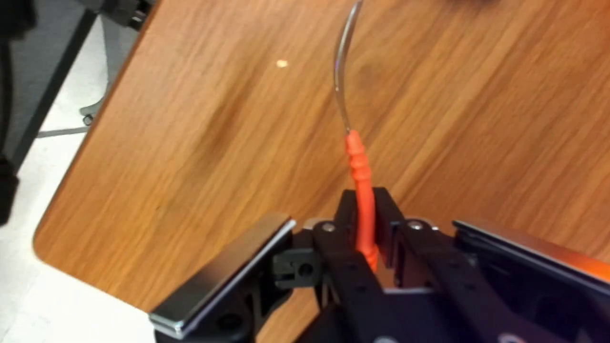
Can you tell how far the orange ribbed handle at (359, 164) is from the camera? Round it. Looking through the camera, the orange ribbed handle at (359, 164) is about 16 cm away.
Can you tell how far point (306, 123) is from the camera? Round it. Looking through the camera, point (306, 123) is about 21 cm away.
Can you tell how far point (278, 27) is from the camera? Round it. Looking through the camera, point (278, 27) is about 20 cm away.
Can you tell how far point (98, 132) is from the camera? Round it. Looking through the camera, point (98, 132) is about 20 cm away.
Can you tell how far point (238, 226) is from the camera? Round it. Looking through the camera, point (238, 226) is about 22 cm away.
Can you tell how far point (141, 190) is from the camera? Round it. Looking through the camera, point (141, 190) is about 21 cm away.
